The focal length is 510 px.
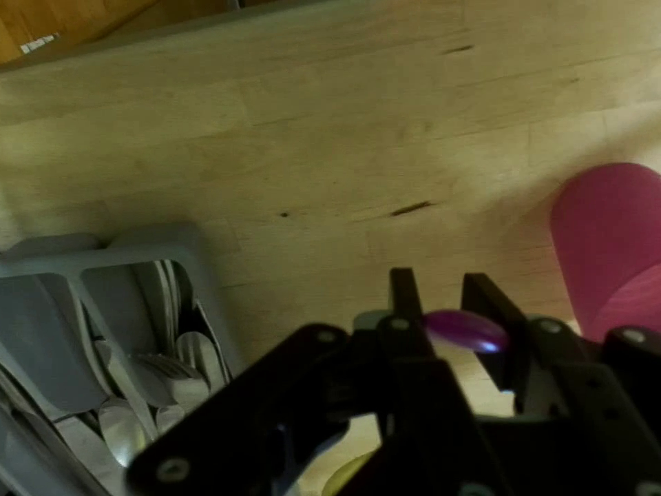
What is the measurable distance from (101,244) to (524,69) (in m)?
0.230

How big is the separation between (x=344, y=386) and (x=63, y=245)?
0.199 metres

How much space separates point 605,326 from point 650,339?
0.279ft

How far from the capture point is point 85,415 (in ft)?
1.185

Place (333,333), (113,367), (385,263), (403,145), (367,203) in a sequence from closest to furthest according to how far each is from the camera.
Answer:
(333,333)
(403,145)
(367,203)
(385,263)
(113,367)

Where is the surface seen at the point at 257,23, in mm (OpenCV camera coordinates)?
(-30, -94, 213)

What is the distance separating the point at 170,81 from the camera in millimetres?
229

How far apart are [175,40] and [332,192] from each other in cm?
9.9

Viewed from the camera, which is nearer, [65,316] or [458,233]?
[458,233]

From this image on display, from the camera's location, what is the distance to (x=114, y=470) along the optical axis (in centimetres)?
38.9

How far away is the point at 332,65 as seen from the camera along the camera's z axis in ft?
0.725

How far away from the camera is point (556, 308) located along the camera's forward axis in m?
0.300

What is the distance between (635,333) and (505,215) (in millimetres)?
151

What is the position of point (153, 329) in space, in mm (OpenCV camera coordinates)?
(-103, 48, 297)

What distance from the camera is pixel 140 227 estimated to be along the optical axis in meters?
0.275

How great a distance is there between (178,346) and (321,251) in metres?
0.101

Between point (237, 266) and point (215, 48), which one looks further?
point (237, 266)

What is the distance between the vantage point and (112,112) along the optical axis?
0.238 meters

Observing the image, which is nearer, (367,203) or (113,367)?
(367,203)

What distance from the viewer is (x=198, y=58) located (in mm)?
222

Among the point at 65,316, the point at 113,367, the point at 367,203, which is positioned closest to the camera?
the point at 367,203

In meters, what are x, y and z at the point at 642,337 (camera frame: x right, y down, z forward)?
(0.074, 0.021, 0.117)

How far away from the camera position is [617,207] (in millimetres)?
207
